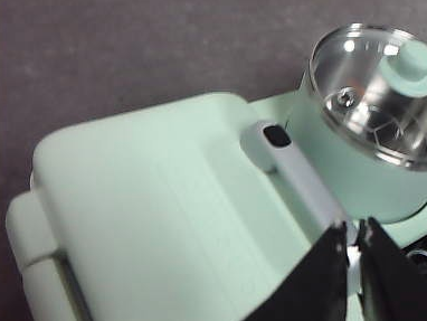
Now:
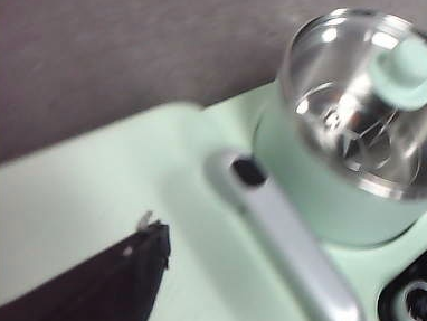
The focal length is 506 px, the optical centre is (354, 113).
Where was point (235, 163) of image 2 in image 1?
[266, 129]
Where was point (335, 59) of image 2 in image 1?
[355, 68]
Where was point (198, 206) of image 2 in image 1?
[234, 167]
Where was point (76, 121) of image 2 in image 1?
hidden
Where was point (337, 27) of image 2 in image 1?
[354, 39]
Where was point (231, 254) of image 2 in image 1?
[259, 206]
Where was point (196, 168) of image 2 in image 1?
[236, 138]
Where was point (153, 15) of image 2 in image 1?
[207, 38]
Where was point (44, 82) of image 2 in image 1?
[115, 83]
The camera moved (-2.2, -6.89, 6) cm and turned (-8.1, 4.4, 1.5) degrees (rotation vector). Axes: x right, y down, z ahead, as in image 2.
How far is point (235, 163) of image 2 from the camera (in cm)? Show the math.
In image 1: (266, 129)
Lens distortion: small
With the camera's turn undone = (266, 129) rotated by (8.1, -4.4, -1.5) degrees = (224, 60)
Disparity in y = 60 - 163 = -103 px
Pixels from centre = 60 - 113 = -53 px
Depth = (focal length · move down - pixels from centre · move ahead) / disparity = (506 · (-6.89) - (-53) · 6) / (-103) = (-3486.34 - (-318)) / (-103) = -3168.34 / (-103) = 30.8 cm
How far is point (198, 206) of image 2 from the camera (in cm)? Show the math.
In image 1: (234, 167)
Lens distortion: small
With the camera's turn undone = (234, 167) rotated by (8.1, -4.4, -1.5) degrees = (193, 99)
Disparity in y = 99 - 206 = -107 px
Pixels from centre = 99 - 113 = -14 px
Depth = (focal length · move down - pixels from centre · move ahead) / disparity = (506 · (-6.89) - (-14) · 6) / (-107) = (-3486.34 - (-84)) / (-107) = -3402.34 / (-107) = 31.8 cm
